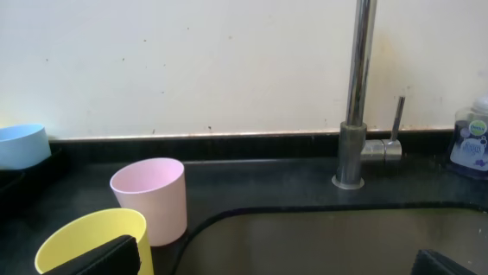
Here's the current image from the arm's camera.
remaining fingertip advance to the pink cup at (141, 182) (centimeters): 17.6
required lateral move for the soap bottle: right
TCP lateral offset to the yellow cup at (100, 226) (centimeters; count right as positive): -16.2
gripper advance to level with the soap bottle (centimeters): 27.0
the pink cup at (141, 182) horizontal side vs hand: left
